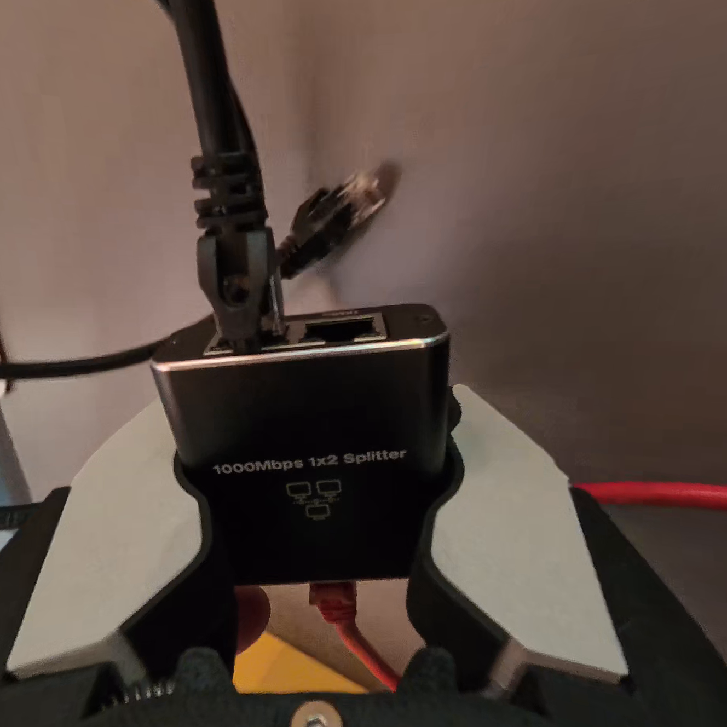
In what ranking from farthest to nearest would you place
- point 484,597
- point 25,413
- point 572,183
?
1. point 25,413
2. point 572,183
3. point 484,597

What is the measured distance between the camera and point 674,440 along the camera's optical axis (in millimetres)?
130

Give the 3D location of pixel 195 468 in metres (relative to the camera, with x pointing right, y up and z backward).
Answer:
(-0.034, -0.022, -0.084)

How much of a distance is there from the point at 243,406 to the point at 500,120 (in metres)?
0.10

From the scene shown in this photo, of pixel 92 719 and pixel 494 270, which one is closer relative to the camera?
pixel 92 719

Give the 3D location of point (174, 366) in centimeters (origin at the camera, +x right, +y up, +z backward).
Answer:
(-3.5, -0.1, -7.8)

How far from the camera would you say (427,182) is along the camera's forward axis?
141 mm

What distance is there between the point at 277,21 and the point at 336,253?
0.07 meters

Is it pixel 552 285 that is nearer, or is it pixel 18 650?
pixel 18 650

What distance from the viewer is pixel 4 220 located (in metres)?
0.24

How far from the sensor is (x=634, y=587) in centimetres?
6.9

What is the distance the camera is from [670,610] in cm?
6.5

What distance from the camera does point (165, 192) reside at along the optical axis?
0.611 feet

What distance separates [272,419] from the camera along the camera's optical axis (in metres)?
0.08

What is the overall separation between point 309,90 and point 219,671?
6.20 inches

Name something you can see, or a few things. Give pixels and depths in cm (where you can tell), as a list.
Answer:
- red cord (335,612)
- grey table (591,183): 12.4 cm
- small black switch box (301,410): 8.2 cm
- black ethernet cord (230,262)

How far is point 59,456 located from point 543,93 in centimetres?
35.2

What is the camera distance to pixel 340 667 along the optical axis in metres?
0.23
